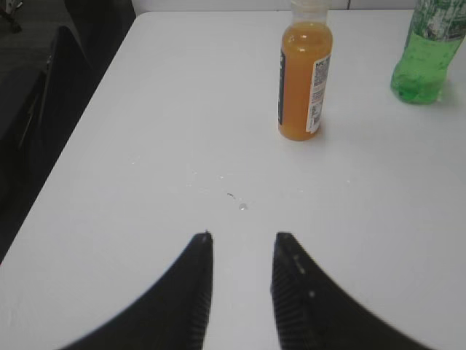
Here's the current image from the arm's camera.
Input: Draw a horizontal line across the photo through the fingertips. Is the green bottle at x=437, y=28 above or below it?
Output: above
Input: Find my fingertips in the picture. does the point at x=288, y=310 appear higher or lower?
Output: lower
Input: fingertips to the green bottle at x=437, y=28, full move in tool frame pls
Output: right: 0.215 m; up: 0.073 m; forward: 0.315 m
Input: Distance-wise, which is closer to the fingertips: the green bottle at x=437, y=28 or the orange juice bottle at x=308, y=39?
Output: orange juice bottle
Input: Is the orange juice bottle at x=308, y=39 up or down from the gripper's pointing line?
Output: up
